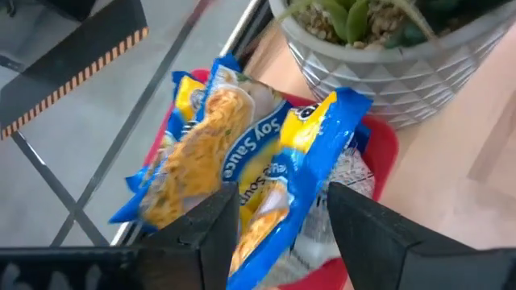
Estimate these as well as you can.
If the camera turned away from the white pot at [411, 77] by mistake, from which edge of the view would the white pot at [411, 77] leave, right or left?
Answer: right
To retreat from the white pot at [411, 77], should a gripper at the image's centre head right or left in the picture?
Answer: left
